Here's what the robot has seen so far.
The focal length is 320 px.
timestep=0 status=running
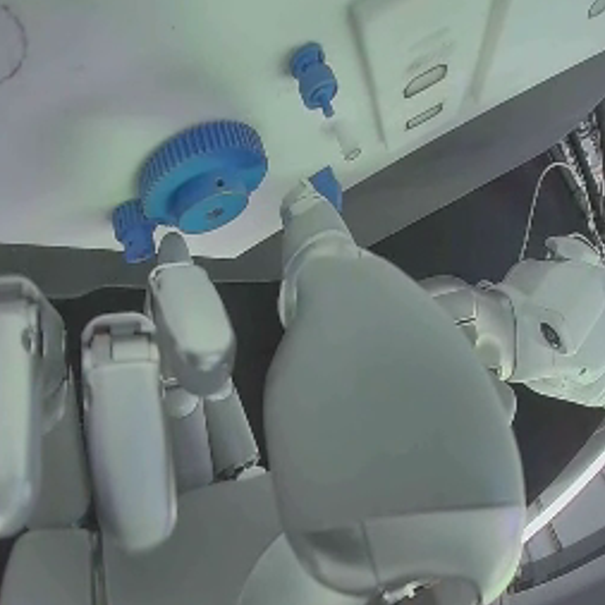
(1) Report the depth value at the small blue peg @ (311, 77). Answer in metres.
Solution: ~0.104 m
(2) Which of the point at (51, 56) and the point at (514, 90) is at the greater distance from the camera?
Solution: the point at (514, 90)
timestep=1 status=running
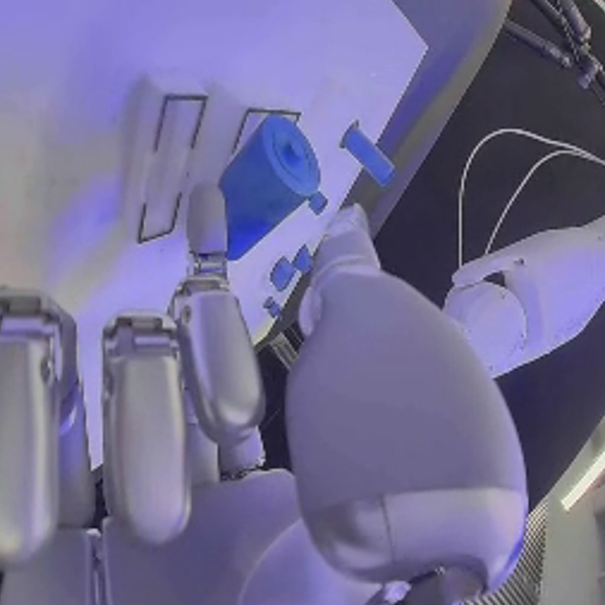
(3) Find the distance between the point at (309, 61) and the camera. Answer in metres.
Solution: ~0.151 m
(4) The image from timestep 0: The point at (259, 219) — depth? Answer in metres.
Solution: ~0.250 m
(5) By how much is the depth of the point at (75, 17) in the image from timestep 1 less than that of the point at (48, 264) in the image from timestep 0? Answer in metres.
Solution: 0.094 m
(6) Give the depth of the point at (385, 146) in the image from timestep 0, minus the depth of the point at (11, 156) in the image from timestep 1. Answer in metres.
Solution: 0.139 m
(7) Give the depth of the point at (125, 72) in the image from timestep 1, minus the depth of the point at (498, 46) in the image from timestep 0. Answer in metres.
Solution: -0.047 m
